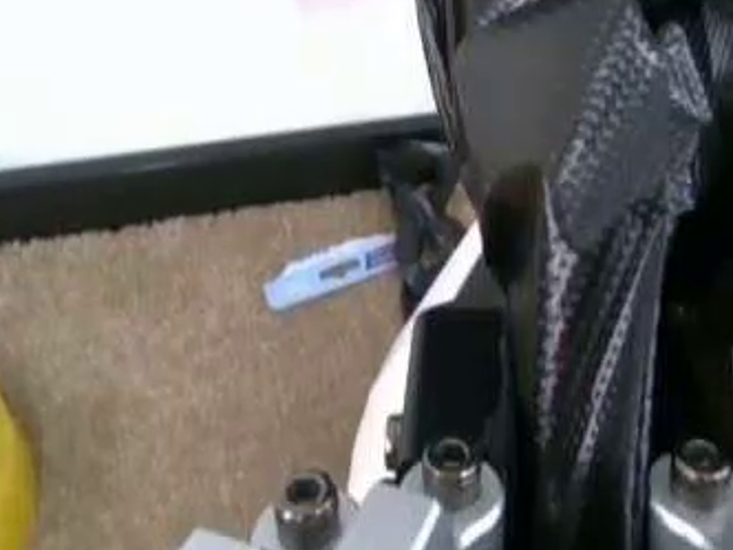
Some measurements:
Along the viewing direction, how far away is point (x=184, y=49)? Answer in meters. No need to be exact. The camera is 0.45 meters from point (x=184, y=49).
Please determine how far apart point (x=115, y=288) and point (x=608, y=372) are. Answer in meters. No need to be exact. Best guess: 0.47 meters.
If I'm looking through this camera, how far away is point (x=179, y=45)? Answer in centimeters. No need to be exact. Approximately 45 centimeters.
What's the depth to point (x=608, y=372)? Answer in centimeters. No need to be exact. Estimated at 9 centimeters.
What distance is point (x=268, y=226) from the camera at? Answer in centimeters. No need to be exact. 55 centimeters.
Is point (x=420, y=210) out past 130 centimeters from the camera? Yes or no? No.
